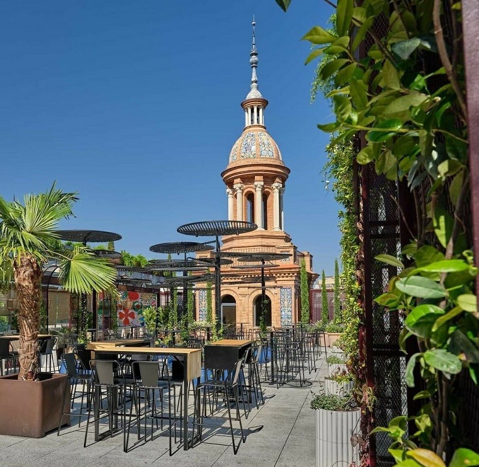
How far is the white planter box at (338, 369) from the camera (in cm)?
869.9
